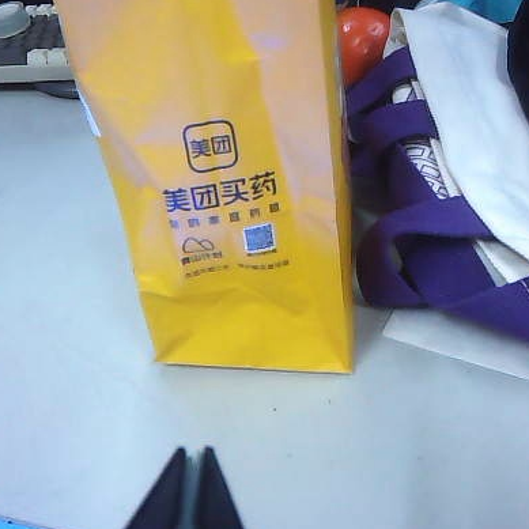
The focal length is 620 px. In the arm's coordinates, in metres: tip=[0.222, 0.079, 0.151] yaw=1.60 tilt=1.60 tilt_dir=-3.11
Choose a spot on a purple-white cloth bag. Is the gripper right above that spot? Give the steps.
Purple-white cloth bag: pixel (488, 208)
Spot straight below the gripper: below the picture
Offset right in the picture ≈ 0.108 m
Offset up in the picture ≈ 0.192 m
Picture right, in the arm's axes = (cos(yaw), sin(yaw)) = (cos(1.60), sin(1.60)) = (-0.029, 1.000)
Picture up, in the arm's axes = (-sin(yaw), cos(yaw)) = (-1.000, -0.029)
Move = offset right · picture right + offset up · picture up = 0.108 · (-0.029, 1.000) + 0.192 · (-1.000, -0.029) = (-0.195, 0.102) m
New position = tip + move = (0.222, 0.079) + (-0.195, 0.102) = (0.027, 0.181) m
Distance to move = √((-0.195)² + 0.102²) = 0.220 m
Lined up (within 0.02 m)? 0.220 ≥ 0.02, so no
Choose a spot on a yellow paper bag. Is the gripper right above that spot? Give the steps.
Yellow paper bag: pixel (203, 125)
Spot straight below the gripper: below the picture
Offset right in the picture ≈ -0.013 m
Offset up in the picture ≈ 0.149 m
Picture right, in the arm's axes = (cos(yaw), sin(yaw)) = (cos(1.60), sin(1.60)) = (-0.029, 1.000)
Picture up, in the arm's axes = (-sin(yaw), cos(yaw)) = (-1.000, -0.029)
Move = offset right · picture right + offset up · picture up = -0.013 · (-0.029, 1.000) + 0.149 · (-1.000, -0.029) = (-0.149, -0.017) m
New position = tip + move = (0.222, 0.079) + (-0.149, -0.017) = (0.073, 0.062) m
Distance to move = √((-0.149)² + (-0.017)²) = 0.150 m
Lined up (within 0.02 m)? 0.150 ≥ 0.02, so no
